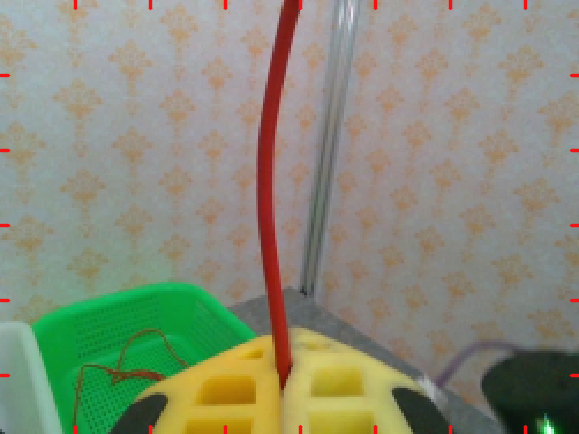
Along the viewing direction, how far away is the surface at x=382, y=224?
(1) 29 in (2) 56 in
1

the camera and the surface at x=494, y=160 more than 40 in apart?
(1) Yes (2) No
2

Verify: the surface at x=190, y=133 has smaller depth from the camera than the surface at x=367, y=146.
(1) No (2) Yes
2

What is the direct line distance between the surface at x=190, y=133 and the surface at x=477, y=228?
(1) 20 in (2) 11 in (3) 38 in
1

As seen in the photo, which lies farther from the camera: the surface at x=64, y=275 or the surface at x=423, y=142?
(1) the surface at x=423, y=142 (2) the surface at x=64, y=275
1

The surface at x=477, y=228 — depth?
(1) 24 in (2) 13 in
1

